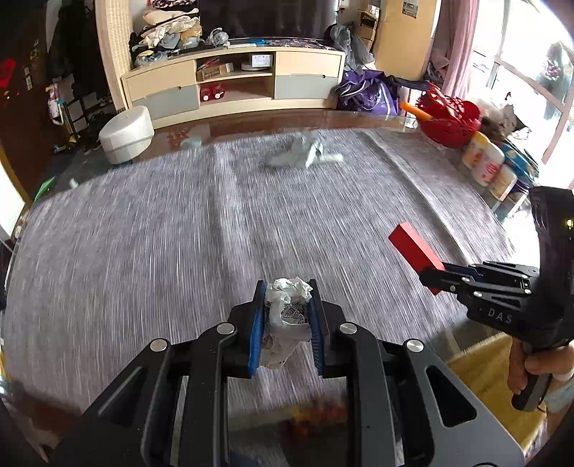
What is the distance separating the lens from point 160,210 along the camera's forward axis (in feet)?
0.879

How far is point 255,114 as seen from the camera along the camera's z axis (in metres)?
1.351

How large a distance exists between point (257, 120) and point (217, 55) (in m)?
0.556

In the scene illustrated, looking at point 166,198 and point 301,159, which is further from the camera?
point 301,159

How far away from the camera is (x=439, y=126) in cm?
41.7

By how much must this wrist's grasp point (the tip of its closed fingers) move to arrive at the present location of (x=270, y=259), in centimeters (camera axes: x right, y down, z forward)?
(-1.8, -0.5, 10.5)

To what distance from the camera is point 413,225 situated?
0.278 m

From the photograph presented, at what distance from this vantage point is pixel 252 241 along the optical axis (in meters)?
0.249

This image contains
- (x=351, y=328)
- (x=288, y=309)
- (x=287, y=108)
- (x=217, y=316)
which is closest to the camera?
(x=351, y=328)

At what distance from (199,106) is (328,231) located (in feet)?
4.617

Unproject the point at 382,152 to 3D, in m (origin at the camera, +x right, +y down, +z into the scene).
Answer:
(0.185, -0.153, 0.382)

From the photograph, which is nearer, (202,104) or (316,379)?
(316,379)

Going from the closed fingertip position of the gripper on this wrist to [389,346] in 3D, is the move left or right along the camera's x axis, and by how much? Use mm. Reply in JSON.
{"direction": "right", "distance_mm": 38}

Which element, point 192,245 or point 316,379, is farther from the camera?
point 192,245

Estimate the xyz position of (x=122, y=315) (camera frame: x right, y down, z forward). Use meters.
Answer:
(-0.180, 0.092, 0.178)

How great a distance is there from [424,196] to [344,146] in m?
0.173

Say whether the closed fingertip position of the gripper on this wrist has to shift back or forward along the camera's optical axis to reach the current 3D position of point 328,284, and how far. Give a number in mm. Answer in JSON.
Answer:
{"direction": "forward", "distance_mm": 92}

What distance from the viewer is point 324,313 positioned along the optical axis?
0.087 m

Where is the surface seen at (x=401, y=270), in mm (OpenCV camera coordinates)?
(135, 46, 234)

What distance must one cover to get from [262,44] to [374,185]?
1.434 meters

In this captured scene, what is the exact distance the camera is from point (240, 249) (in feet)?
0.789

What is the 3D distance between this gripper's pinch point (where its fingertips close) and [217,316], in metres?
0.103

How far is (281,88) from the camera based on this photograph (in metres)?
1.264

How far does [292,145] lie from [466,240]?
340 mm

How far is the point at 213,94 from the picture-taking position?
1.250 meters

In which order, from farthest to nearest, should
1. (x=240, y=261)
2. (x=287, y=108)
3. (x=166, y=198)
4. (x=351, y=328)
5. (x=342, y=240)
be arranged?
(x=287, y=108) > (x=166, y=198) > (x=342, y=240) > (x=240, y=261) > (x=351, y=328)

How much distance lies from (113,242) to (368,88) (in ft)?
5.712
